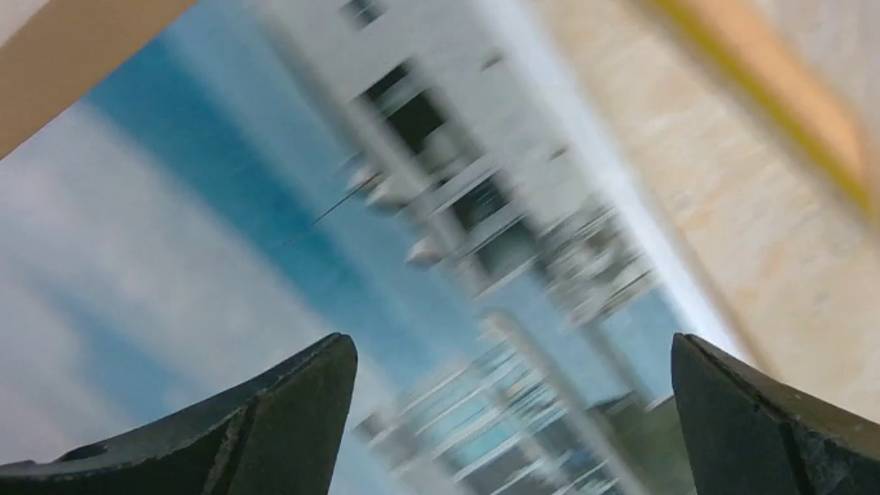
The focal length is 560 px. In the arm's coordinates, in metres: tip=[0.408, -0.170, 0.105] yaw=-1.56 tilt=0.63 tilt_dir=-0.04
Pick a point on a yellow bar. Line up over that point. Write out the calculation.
Yellow bar: pixel (708, 16)
Going straight down, the gripper lands at: (503, 273)
Error right in the image: about 0.077 m
Error up in the image: about 0.098 m
Image right, in the arm's axes = (cos(yaw), sin(yaw)) = (cos(-1.56), sin(-1.56)) = (0.011, -1.000)
Image up, in the arm's axes = (-sin(yaw), cos(yaw)) = (1.000, 0.011)
Move = error right * image right + error up * image up = 0.077 * (0.011, -1.000) + 0.098 * (1.000, 0.011) = (0.099, -0.076) m
Target = tip + move = (0.408, -0.170) + (0.099, -0.076) = (0.507, -0.246) m
Length of the move = sqrt(0.099^2 + (-0.076)^2) = 0.125 m
Lined up before moving (within 0.02 m)? 0.125 >= 0.02, so no
